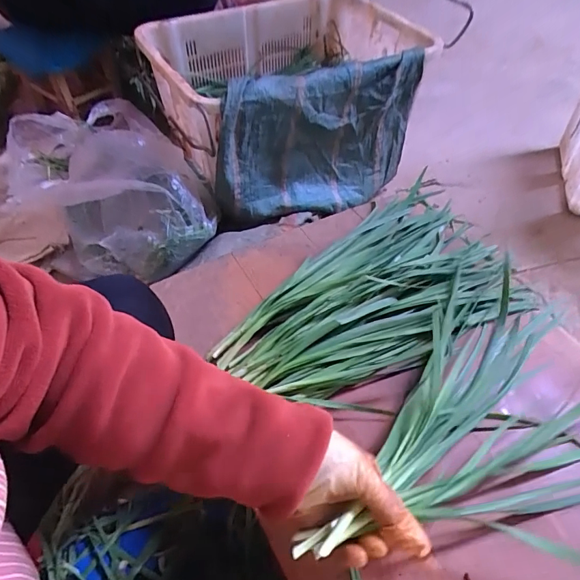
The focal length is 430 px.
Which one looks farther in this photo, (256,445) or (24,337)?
(256,445)

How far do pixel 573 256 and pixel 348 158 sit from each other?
0.626m

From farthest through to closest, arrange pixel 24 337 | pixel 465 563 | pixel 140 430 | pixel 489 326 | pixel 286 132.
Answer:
1. pixel 286 132
2. pixel 489 326
3. pixel 465 563
4. pixel 140 430
5. pixel 24 337

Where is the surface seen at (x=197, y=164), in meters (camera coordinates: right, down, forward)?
(-0.223, -0.303, 1.025)

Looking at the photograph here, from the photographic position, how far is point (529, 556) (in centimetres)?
37.0

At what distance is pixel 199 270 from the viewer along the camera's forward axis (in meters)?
0.554

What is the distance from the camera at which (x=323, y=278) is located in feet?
1.704

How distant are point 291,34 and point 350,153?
0.317 metres

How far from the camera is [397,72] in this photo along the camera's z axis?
0.912 meters

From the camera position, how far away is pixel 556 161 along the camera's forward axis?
130.3 centimetres

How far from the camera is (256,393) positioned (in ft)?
1.027

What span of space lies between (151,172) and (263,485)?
0.737 metres

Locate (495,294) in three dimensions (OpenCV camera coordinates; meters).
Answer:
(0.261, 0.006, 0.539)

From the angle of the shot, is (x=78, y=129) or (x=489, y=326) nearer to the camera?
(x=489, y=326)

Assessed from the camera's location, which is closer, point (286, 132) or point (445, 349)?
point (445, 349)

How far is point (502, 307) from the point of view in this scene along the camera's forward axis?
1.745 feet

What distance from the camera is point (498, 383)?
464mm

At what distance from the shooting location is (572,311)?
963 millimetres

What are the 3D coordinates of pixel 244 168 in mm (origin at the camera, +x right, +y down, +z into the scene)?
(-99, -265, 927)

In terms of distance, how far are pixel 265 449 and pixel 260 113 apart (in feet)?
2.249

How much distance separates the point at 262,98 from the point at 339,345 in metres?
0.591

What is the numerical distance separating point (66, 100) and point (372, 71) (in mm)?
832

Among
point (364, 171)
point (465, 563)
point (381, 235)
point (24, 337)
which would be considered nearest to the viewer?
point (24, 337)
